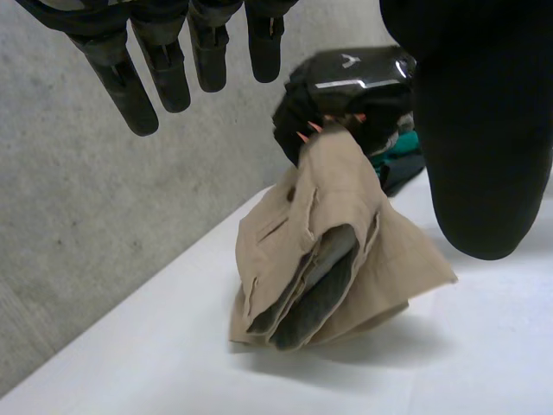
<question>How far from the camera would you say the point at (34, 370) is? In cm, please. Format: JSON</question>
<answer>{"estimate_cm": 51.8}</answer>
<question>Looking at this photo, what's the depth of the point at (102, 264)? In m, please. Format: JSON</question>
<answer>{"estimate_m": 0.615}</answer>
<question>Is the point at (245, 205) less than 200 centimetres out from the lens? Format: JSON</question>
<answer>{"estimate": true}</answer>
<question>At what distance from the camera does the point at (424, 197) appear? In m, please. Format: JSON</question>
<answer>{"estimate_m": 0.548}</answer>
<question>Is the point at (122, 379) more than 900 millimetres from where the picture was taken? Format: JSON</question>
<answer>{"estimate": false}</answer>
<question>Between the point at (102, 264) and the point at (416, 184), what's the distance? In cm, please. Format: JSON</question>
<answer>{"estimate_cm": 58.6}</answer>
